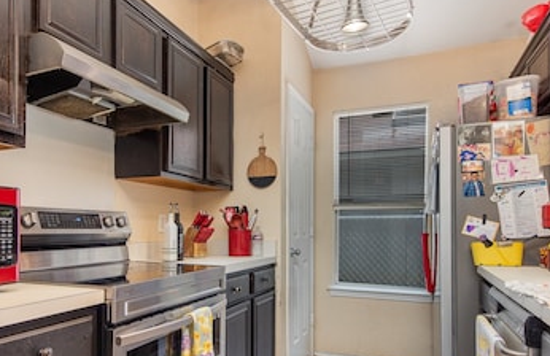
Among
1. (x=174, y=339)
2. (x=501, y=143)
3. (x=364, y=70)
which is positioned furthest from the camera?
(x=364, y=70)

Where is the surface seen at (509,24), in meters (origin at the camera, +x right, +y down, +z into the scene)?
(1.67, -1.08, 3.38)

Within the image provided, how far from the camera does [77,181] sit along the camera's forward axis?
206 cm

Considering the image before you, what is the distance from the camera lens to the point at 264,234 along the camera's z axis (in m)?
2.94

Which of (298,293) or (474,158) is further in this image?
(298,293)

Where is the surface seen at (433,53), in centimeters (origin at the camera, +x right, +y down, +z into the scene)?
(124, -98, 367)

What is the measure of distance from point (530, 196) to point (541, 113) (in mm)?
577

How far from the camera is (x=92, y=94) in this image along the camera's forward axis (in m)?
1.76

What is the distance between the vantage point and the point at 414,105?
3.70 m

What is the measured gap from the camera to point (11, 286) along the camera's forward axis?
4.08 ft

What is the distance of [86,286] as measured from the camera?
4.12ft

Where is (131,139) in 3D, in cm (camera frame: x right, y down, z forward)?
(-84, -22, 236)

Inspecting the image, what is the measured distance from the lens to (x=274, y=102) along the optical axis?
119 inches

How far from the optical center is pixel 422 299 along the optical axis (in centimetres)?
345

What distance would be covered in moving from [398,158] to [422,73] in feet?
2.29

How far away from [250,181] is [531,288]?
74.6 inches

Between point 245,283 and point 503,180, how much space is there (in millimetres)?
1500

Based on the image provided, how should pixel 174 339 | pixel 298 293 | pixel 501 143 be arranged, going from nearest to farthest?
1. pixel 174 339
2. pixel 501 143
3. pixel 298 293

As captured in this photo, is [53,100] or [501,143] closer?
[53,100]

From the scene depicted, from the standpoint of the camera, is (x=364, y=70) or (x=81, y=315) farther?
(x=364, y=70)

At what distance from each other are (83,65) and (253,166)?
162 centimetres

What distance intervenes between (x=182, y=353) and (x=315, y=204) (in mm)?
2411

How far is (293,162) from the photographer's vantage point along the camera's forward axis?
323cm
